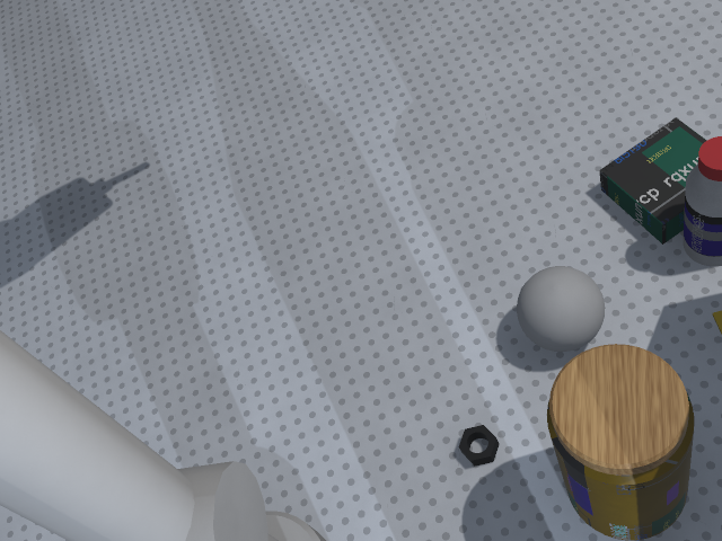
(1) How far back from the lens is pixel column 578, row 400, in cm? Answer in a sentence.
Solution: The estimated depth of pixel column 578, row 400 from the camera is 46.9 cm.
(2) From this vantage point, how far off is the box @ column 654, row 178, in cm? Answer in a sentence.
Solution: Seen from the camera, the box @ column 654, row 178 lies at a depth of 67.3 cm.
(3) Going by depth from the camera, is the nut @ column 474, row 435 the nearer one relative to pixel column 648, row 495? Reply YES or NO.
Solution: NO
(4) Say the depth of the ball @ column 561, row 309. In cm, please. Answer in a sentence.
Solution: The range from the camera to the ball @ column 561, row 309 is 60.0 cm.
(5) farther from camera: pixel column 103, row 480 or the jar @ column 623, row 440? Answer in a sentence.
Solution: Given pixel column 103, row 480 and the jar @ column 623, row 440, the farther one from the lens is the jar @ column 623, row 440.
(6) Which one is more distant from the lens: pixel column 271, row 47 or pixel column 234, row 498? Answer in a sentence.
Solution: Of pixel column 271, row 47 and pixel column 234, row 498, the more distant from the viewpoint is pixel column 271, row 47.
